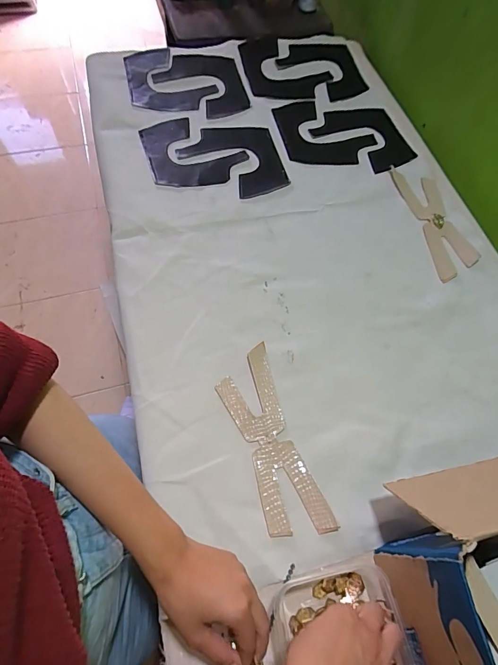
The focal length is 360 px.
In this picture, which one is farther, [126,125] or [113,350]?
[113,350]

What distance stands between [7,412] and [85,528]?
0.12 m

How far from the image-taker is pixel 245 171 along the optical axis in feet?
2.13

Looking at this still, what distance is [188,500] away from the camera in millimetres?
415

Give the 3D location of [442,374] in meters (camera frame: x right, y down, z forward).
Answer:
(0.264, 0.058, 0.491)

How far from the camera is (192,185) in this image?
0.63 meters

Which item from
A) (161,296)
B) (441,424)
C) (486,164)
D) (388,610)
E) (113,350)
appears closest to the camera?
(388,610)

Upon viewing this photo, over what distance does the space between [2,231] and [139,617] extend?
58.58 inches

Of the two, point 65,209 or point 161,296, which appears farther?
point 65,209

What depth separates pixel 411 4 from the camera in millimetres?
665

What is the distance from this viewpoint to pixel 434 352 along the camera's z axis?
50.5 centimetres

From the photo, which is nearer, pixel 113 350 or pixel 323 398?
pixel 323 398

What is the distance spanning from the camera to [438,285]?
0.56 meters

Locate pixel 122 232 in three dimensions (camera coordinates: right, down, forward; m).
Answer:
(-0.203, -0.159, 0.575)

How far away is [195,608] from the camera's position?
30.9 centimetres

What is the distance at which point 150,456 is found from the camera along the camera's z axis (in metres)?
0.44

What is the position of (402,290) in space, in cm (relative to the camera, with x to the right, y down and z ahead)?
(23.4, -6.5, 55.0)

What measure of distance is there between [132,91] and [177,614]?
33.18 inches

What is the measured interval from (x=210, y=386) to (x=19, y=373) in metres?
0.24

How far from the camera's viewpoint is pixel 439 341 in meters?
0.51

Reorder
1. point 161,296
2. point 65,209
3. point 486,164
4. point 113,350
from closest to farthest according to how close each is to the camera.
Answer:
point 161,296
point 486,164
point 113,350
point 65,209

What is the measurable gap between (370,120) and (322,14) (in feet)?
1.20

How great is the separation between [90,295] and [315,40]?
3.464 ft
